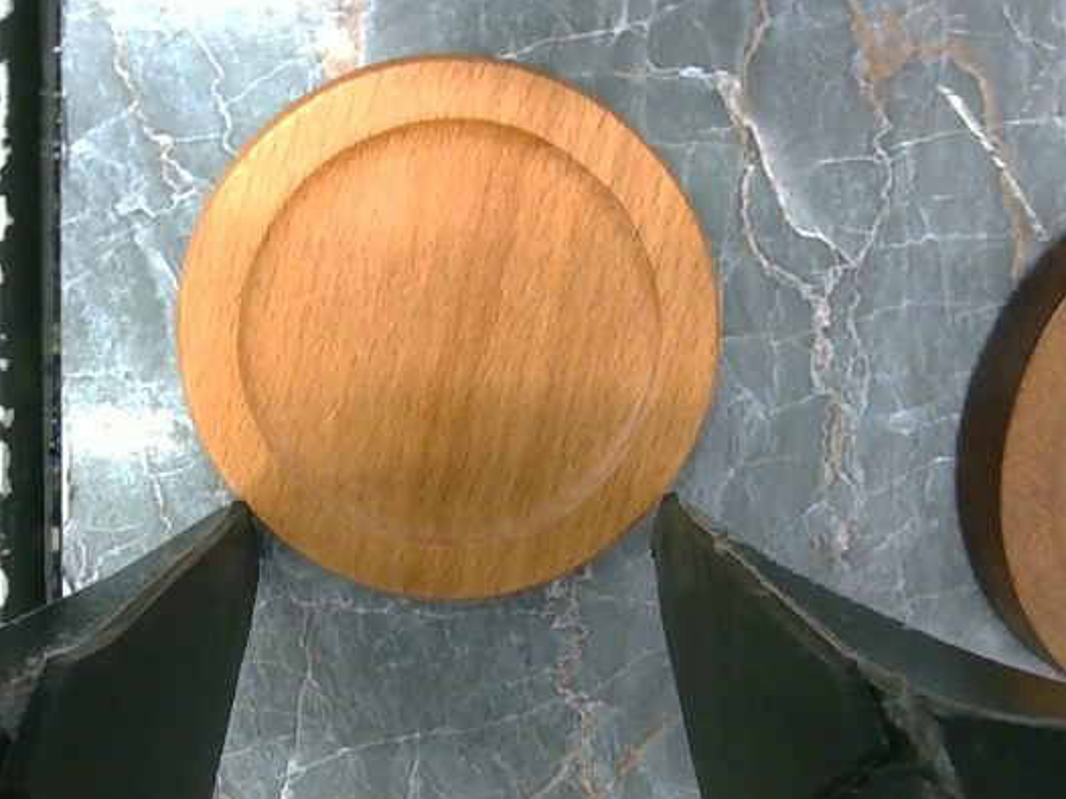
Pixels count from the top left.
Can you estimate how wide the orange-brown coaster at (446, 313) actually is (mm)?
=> About 89 mm, judging by the image.
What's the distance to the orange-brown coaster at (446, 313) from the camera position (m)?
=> The camera is 0.145 m from the orange-brown coaster at (446, 313).
